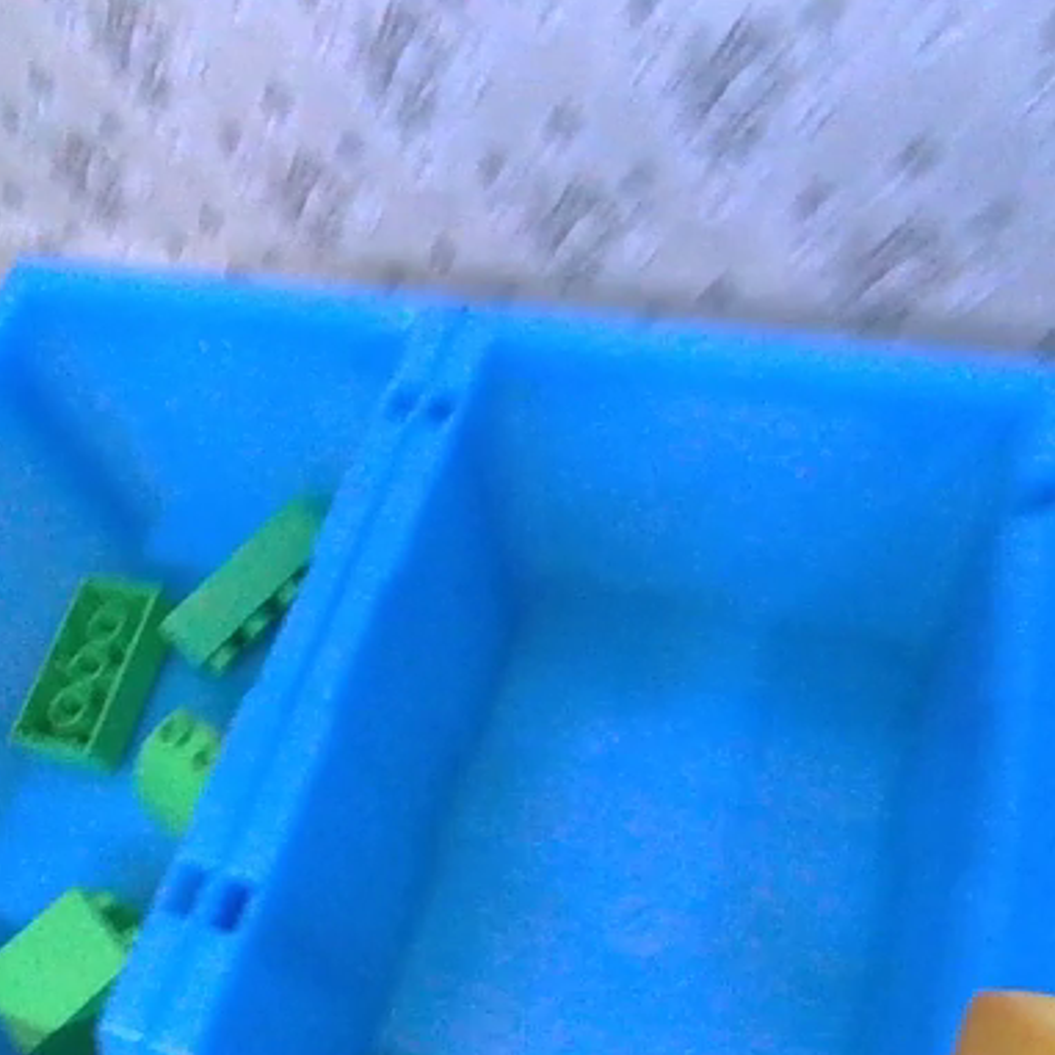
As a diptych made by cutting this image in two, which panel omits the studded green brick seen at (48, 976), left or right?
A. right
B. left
A

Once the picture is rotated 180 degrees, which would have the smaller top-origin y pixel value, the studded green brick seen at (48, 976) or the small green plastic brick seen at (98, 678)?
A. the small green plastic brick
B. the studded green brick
B

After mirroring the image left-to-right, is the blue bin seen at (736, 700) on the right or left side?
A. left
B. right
A

